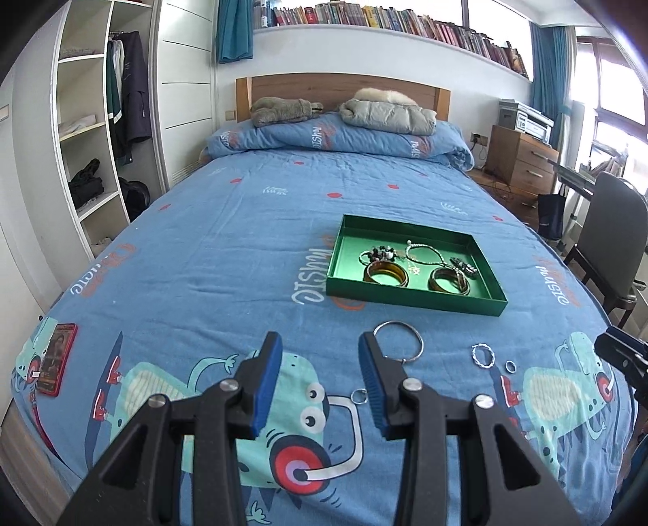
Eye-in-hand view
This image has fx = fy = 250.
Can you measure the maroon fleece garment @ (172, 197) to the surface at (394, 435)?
There isn't a maroon fleece garment in this view.
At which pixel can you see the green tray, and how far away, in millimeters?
(413, 297), 345 millimetres
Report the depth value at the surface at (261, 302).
I'd say 362 millimetres.
